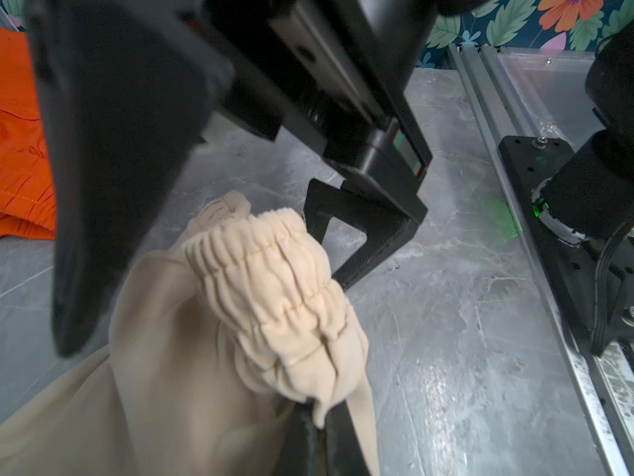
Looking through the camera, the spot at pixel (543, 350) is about 7.1 in away.
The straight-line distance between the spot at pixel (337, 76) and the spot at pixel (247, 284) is 2.2 in.
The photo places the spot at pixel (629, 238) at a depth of 8.1 in.
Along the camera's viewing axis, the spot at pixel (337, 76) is 2.6 in out.
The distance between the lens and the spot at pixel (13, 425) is 5.8 in.
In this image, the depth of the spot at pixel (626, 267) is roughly 7.6 in.
